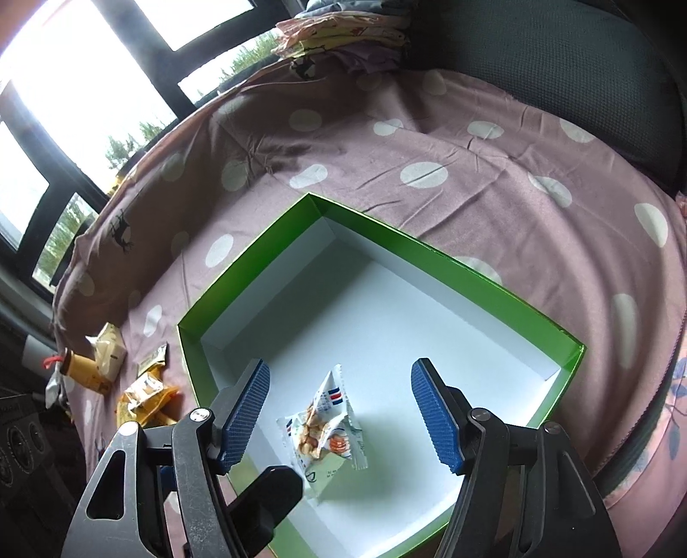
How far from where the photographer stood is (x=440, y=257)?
6.30 inches

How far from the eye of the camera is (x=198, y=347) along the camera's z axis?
244 millimetres

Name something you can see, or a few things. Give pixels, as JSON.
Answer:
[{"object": "pale packet", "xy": [107, 350]}]

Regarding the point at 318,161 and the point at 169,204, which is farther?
the point at 169,204

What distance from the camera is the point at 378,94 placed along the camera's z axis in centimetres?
45.9

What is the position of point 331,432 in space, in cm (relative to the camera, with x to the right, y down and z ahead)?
(-0.6, 8.8, 15.1)

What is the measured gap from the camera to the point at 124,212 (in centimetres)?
45.6

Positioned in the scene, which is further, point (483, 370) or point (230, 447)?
point (483, 370)

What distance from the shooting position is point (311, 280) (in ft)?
0.96

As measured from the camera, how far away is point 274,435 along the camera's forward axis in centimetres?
21.1

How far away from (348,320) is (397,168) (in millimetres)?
250

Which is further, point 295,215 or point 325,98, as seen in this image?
point 325,98

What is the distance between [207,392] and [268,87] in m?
0.60

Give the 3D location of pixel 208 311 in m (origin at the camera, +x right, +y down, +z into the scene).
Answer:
(-0.141, 0.020, 0.255)

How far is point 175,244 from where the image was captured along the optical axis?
1.712 ft

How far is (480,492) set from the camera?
0.153 ft

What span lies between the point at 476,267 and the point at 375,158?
0.27 metres

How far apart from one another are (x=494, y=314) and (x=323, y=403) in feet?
0.43
